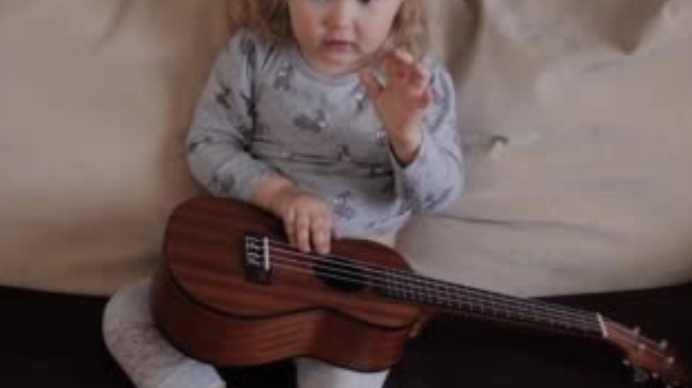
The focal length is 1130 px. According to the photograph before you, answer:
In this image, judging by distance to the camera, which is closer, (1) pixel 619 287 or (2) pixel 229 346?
(2) pixel 229 346

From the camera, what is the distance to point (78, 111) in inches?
54.6

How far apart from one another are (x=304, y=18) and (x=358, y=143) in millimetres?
182

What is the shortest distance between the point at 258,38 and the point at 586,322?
20.5 inches

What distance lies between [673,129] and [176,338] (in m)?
0.67

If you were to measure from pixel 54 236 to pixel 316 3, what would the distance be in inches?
17.6

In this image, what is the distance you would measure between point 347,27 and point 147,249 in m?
0.39

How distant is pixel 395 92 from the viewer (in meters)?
1.25

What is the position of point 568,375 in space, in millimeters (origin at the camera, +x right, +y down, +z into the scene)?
(277, 226, 1411)

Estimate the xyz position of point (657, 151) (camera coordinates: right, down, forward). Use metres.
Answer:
(0.39, -0.05, 1.45)

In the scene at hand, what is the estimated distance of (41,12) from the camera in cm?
138

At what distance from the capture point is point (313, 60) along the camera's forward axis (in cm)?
138

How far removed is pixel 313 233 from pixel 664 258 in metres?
0.50

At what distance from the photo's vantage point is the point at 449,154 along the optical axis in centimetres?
136

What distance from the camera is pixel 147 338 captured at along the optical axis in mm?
1332

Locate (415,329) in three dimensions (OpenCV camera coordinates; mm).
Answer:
(81, 157, 1311)

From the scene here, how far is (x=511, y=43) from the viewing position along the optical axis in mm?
1415

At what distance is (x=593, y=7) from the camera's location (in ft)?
4.74

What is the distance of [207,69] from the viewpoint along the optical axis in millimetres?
1413
